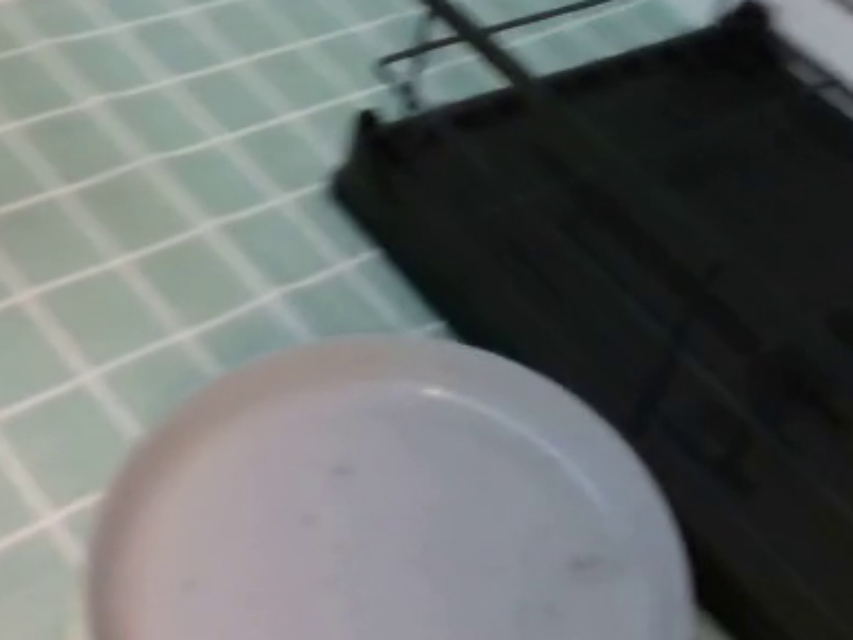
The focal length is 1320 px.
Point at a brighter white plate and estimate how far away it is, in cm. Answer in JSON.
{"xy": [359, 491], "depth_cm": 44.8}
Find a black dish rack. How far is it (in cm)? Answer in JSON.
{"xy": [618, 251], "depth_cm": 58.0}
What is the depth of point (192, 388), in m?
0.480
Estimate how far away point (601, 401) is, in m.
0.506
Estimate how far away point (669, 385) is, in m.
0.518
